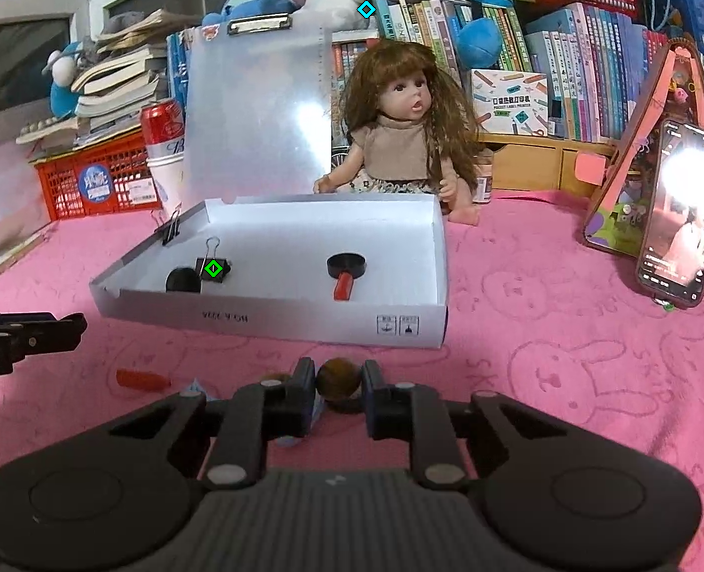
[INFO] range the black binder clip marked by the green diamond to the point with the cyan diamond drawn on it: 48 cm
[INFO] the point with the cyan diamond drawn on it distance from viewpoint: 48 cm
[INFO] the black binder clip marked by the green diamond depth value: 33 cm
